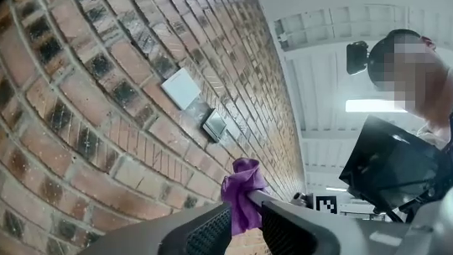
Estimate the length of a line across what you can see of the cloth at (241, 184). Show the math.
True size: about 14.5 cm
Opposite edges: (234, 161), (255, 228)
Size in pixels = sqrt((255 - 234)^2 + (228 - 161)^2) = 70 px
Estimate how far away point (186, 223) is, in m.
0.065
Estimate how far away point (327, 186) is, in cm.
336.9
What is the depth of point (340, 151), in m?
2.246
